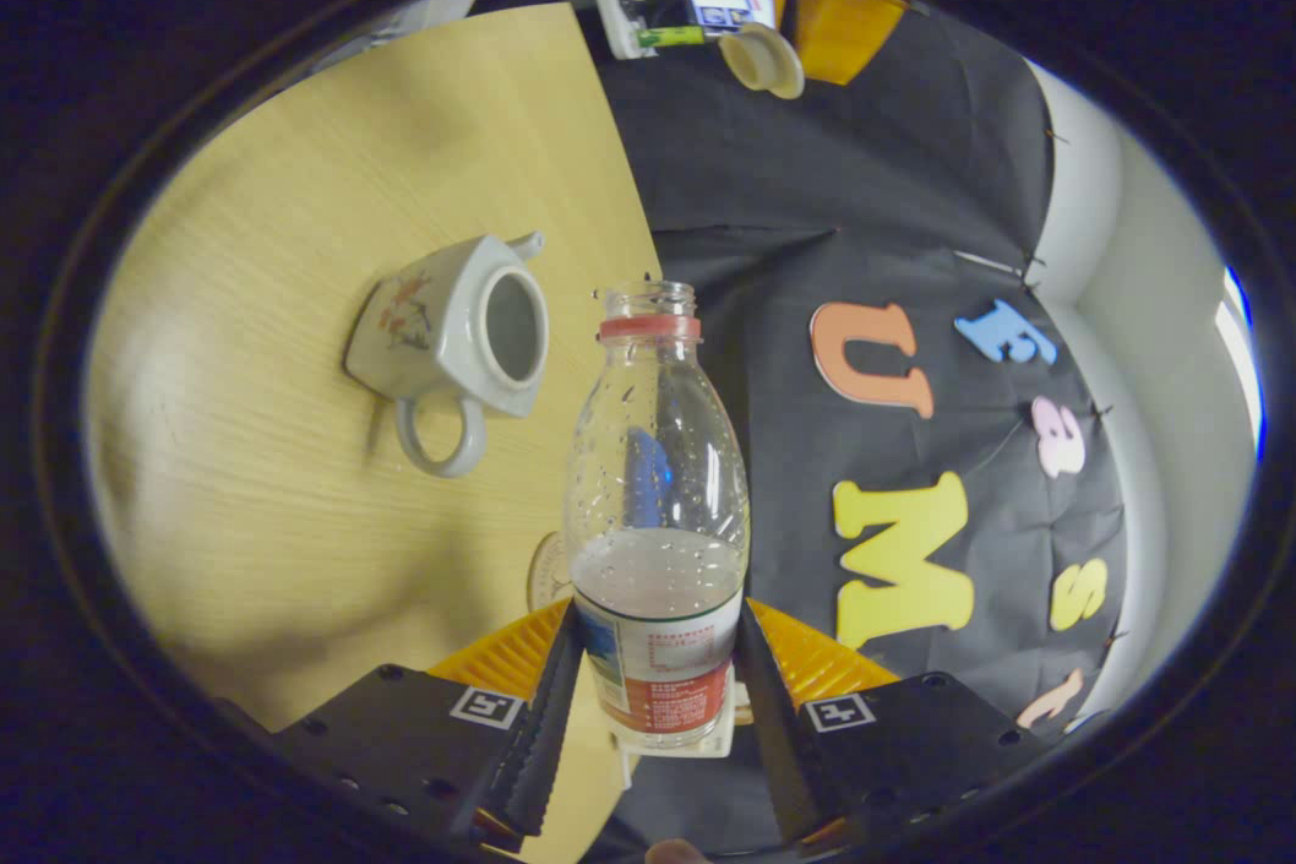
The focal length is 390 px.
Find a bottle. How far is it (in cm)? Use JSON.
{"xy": [657, 528], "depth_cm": 10.3}
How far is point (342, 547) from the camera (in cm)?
10.6
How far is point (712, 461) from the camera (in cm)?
10.9
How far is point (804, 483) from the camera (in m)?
0.673
